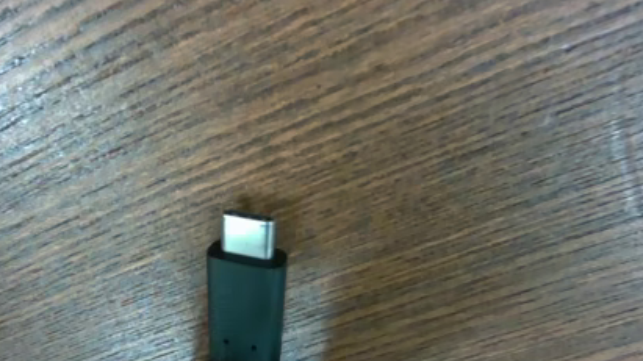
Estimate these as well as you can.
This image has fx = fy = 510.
**I'd like the distance from the camera to the point at (x=440, y=121). Use metres.**
0.074 meters

**How far off is the point at (x=258, y=275) from whoever took this picture? Use metres.**
0.076 meters

**How far is it from the point at (x=562, y=116) over to the point at (x=390, y=19)? Use metres.**
0.028 meters

**Estimate how far from the lens the point at (x=562, y=116) is. Use metres.**
0.075 meters

**Could you tell me how far apart the point at (x=249, y=85) and the point at (x=8, y=228) really are? Use metres.**
0.047 meters

**What depth does the camera see the point at (x=390, y=19) at? Use metres.**
0.069 meters

